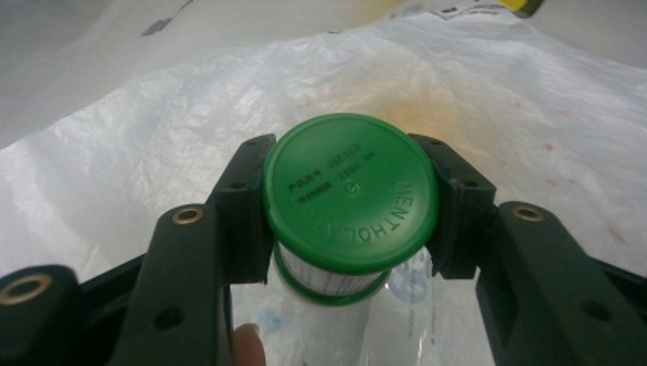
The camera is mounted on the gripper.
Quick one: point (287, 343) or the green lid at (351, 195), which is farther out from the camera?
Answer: point (287, 343)
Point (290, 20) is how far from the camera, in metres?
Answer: roughly 0.288m
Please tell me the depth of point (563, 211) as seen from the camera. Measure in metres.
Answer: roughly 0.167m
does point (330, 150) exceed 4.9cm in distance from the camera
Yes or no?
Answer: yes
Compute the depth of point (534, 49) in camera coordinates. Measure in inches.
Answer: roughly 10.0in
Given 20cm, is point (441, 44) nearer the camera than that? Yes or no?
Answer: no
